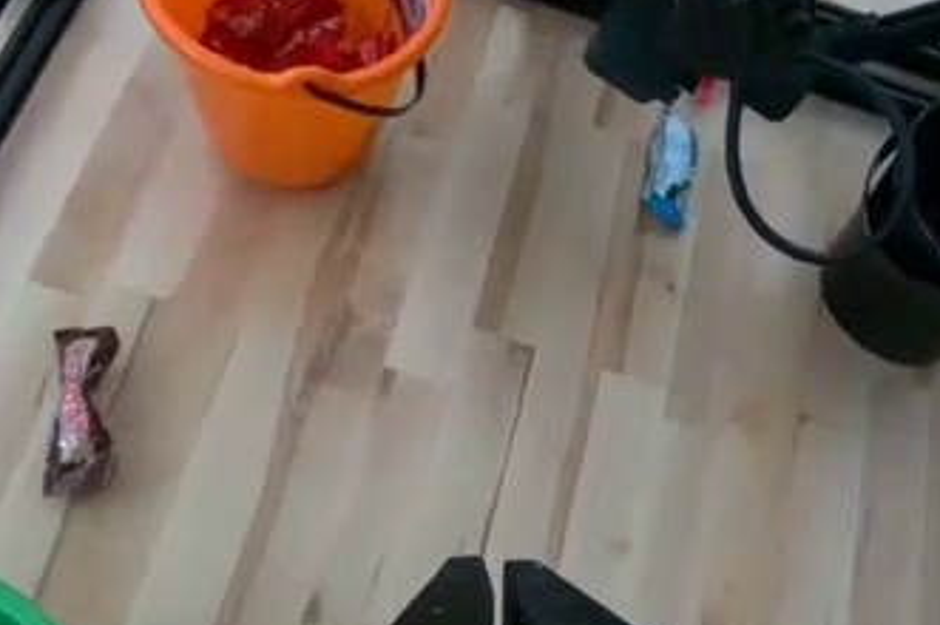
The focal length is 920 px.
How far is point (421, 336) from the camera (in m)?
0.569
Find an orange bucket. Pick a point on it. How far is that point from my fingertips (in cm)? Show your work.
Where the fingertips would meet: at (499, 598), depth ≈ 11.0 cm
Orange bucket: at (288, 120), depth ≈ 49.6 cm
Forward = object depth − fingertip depth = 49.6 − 11.0 = 38.6 cm
Right of the fingertips ≈ -7.8 cm
Down from the fingertips ≈ -19.0 cm
Straight-line distance = √(forward² + right² + down²) = √(38.6² + (-7.8)² + (-19.0)²) = 43.7 cm
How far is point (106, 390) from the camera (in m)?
0.528
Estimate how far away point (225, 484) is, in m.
0.519
